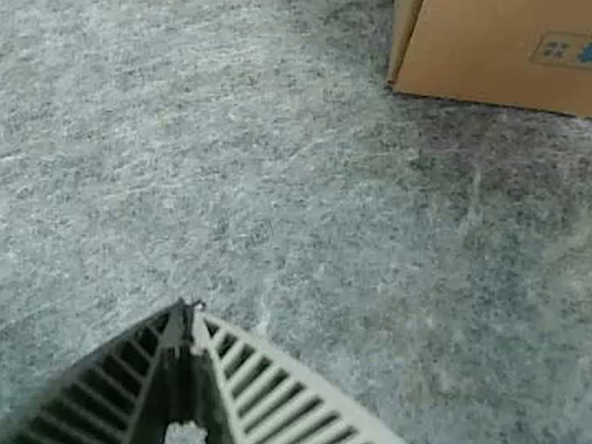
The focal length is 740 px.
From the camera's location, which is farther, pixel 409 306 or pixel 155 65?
pixel 155 65

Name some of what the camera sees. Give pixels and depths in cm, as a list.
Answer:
- box (564, 45): 19.7 cm

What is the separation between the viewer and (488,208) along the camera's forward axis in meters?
0.206

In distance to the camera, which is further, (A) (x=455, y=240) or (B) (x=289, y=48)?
(B) (x=289, y=48)

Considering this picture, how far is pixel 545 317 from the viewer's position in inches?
7.55

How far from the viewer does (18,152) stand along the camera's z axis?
0.205 m

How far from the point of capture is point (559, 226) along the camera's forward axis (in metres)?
0.205

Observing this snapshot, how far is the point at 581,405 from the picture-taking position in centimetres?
18.2

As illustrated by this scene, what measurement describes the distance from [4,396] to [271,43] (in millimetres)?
128

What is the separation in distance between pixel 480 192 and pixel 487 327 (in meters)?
0.039

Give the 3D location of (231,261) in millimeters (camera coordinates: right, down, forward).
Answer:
(-17, 10, 193)

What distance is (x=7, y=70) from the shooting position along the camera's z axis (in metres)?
0.219

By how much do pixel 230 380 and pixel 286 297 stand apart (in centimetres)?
8.3

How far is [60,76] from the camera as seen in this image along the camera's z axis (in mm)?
219

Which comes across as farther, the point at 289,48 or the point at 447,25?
the point at 289,48

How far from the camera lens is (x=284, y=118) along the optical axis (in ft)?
0.711

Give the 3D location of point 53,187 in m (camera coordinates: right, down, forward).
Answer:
(-0.067, -0.010, 0.200)

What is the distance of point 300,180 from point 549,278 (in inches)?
2.71
